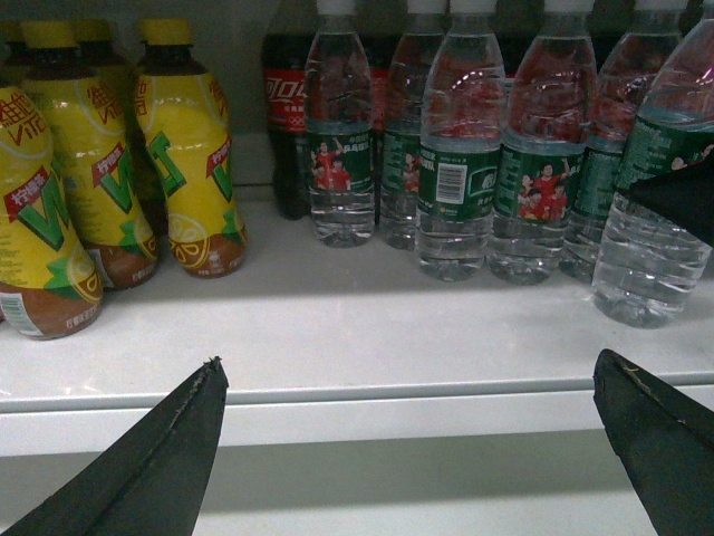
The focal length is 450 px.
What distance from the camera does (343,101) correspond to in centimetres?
38.0

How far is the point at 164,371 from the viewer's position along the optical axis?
0.302 metres

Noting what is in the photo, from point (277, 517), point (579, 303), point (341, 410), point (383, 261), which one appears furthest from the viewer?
point (277, 517)

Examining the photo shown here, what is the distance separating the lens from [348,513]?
47.6 centimetres

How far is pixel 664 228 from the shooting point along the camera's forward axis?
0.295 metres

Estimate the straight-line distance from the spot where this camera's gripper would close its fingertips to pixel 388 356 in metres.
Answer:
0.215

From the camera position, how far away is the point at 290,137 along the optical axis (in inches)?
17.64

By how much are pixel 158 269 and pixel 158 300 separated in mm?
51

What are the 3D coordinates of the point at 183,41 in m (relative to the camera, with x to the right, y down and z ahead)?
(-0.129, -0.167, 0.316)

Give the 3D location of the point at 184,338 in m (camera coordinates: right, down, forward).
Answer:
(-0.133, 0.043, 0.330)

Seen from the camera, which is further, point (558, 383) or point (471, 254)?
point (471, 254)

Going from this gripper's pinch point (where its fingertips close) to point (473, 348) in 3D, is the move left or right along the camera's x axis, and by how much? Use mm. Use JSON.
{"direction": "right", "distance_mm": 66}

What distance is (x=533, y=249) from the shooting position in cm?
37.0

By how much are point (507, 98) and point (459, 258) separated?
0.129 metres

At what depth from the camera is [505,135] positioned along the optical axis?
0.339m

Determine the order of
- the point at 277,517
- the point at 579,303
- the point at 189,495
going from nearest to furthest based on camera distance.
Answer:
the point at 189,495 < the point at 579,303 < the point at 277,517

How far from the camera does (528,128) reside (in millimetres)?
326

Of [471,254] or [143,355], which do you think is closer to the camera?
[143,355]

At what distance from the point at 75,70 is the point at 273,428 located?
277 mm

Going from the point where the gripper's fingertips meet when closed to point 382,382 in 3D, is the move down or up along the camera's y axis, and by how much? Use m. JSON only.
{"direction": "down", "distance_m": 0.044}

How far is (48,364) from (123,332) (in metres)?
0.049

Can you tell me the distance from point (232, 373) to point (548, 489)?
35.9 cm

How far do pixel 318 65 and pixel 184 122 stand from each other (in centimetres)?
12.2

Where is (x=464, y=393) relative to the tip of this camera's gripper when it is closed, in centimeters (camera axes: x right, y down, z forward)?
(5.4, 5.1, 19.1)

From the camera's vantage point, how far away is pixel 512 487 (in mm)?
469

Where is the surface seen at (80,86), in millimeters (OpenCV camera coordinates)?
(-195, -132, 306)
